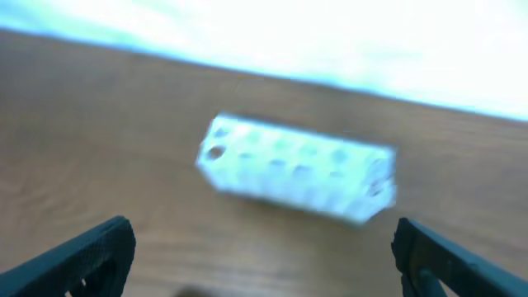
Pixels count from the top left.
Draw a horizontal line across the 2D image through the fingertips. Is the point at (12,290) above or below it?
In the 2D image, the point at (12,290) is below the fingertips.
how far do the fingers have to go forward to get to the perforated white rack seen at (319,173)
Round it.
It's 13 centimeters.
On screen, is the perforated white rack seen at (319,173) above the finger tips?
Yes.
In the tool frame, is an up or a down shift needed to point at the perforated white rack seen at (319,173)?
Move the gripper down.
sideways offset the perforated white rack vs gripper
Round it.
Something like 5 centimeters to the right.
